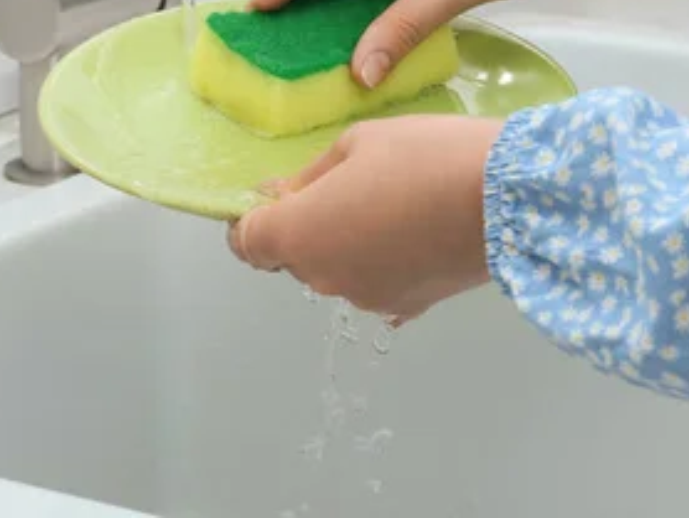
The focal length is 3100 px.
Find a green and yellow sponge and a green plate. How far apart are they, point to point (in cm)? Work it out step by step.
Green and yellow sponge: pixel (311, 58), depth ~ 116.3 cm
Green plate: pixel (219, 154), depth ~ 115.8 cm
Difference across the image ~ 5.0 cm
Depth difference = 116.3 - 115.8 = 0.5 cm
Straight-line distance = sqrt(difference across the image**2 + depth difference**2) = sqrt(5.0**2 + 0.5**2) = 5.0 cm
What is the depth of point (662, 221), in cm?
92.1
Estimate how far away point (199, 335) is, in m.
1.439
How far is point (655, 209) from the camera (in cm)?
92.8
